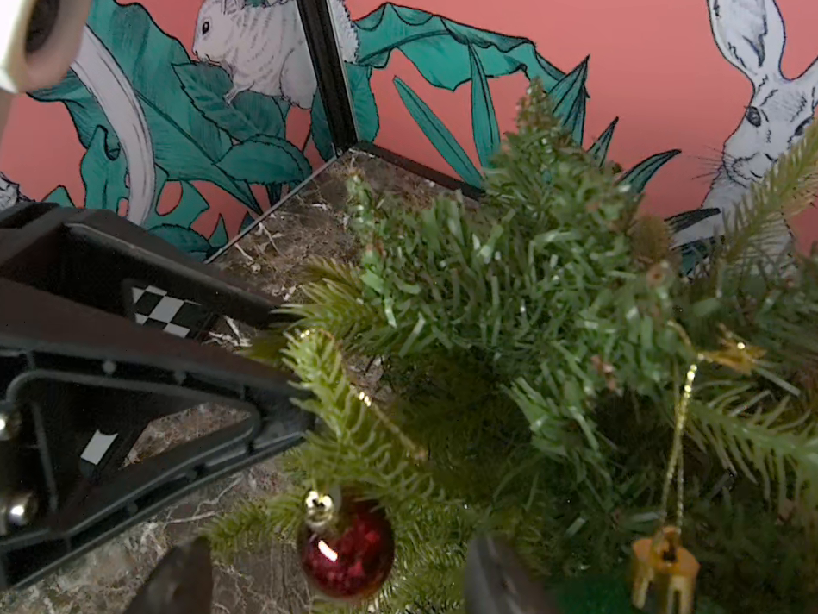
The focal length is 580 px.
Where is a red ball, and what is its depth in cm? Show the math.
Location: (345, 547)
Edge pixels: (308, 579), (390, 525)
Size in pixels = √((390 - 308)² + (579 - 525)²) = 98 px
Physical size ≈ 2.7 cm
Depth = focal length × physical size / size in pixels = 580 × 2.7 / 98 = 16.0 cm
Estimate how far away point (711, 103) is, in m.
0.491
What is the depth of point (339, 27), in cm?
79.4
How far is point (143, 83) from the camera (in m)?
0.681
